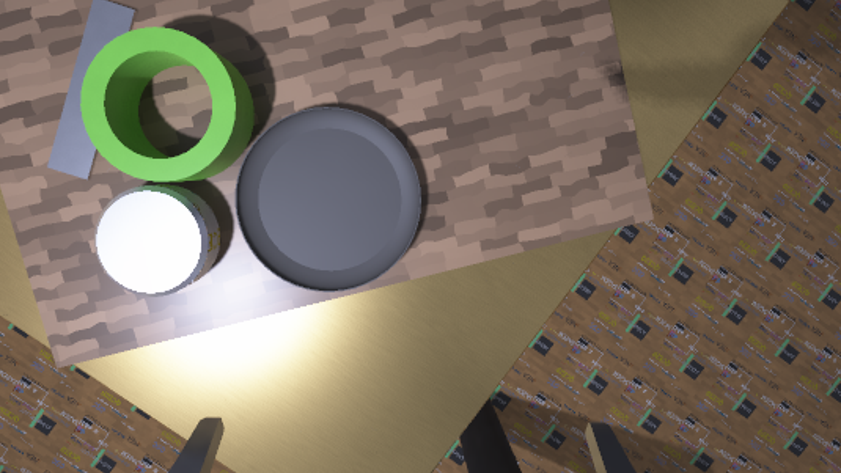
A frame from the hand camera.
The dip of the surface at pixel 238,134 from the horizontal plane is 89 degrees.
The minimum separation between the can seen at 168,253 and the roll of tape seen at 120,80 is 4 mm.
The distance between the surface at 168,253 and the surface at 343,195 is 138 mm.
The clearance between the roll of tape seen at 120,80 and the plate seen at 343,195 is 7 mm.
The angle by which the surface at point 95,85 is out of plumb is 90 degrees.
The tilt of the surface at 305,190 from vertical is 90 degrees.
